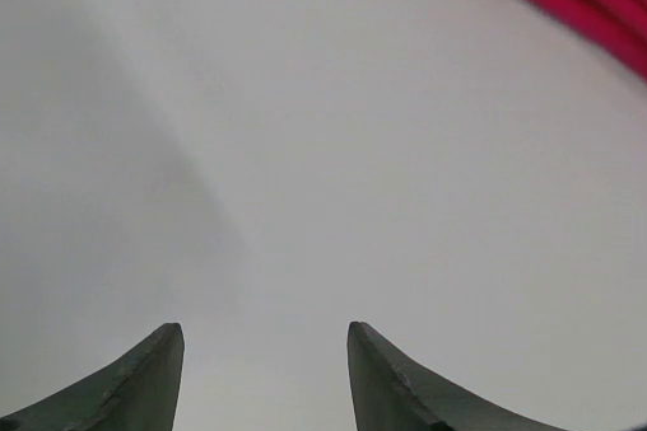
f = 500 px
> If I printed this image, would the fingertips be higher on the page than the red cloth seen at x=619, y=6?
No.
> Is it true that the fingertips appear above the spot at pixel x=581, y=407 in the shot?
Yes.
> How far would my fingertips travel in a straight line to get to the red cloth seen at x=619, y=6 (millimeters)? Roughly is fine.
263mm.
